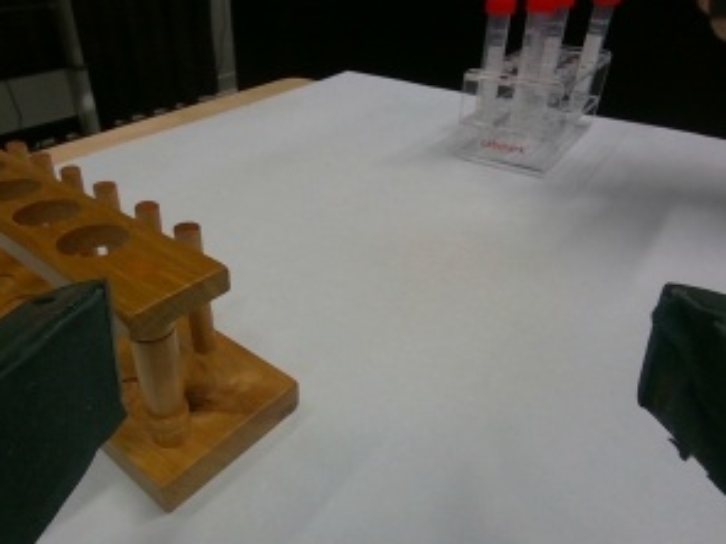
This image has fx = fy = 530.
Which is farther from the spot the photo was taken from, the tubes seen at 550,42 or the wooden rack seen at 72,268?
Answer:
The farther one is the tubes.
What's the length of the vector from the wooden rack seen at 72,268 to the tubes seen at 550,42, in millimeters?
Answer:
It comes to 429 millimeters.
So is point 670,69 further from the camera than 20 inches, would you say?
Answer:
yes
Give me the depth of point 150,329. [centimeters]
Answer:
Its depth is about 14.0 centimeters.
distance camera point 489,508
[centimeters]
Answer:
It's roughly 18.9 centimeters from the lens.
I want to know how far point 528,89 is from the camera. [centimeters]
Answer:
Looks like 43.8 centimeters.
